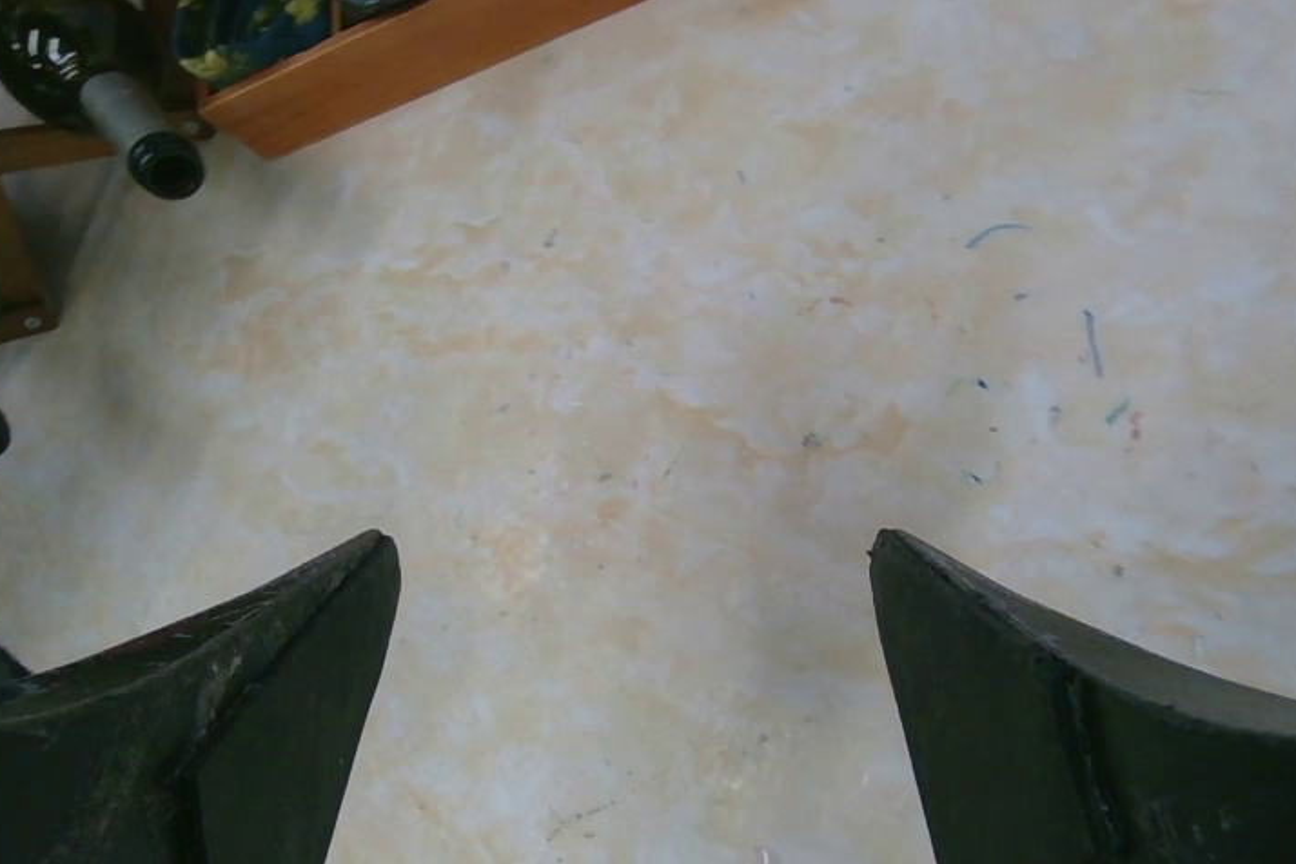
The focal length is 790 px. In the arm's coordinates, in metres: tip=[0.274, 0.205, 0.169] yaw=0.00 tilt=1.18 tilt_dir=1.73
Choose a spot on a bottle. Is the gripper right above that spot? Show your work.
Bottle: at (64, 46)
Where the gripper would land: (789, 605)
Error right in the image ≈ -0.304 m
Error up in the image ≈ 0.253 m
Image right, in the arm's axes = (cos(yaw), sin(yaw)) = (cos(0.00), sin(0.00)) = (1.000, 0.000)
Image up, in the arm's axes = (-sin(yaw), cos(yaw)) = (0.000, 1.000)
Move = error right * image right + error up * image up = -0.304 * (1.000, 0.000) + 0.253 * (0.000, 1.000) = (-0.304, 0.253) m
Goal = tip + move = (0.274, 0.205) + (-0.304, 0.253) = (-0.030, 0.458) m
Length of the move = sqrt((-0.304)^2 + 0.253^2) = 0.396 m
Lined up (within 0.02 m)? 0.396 >= 0.02, so no
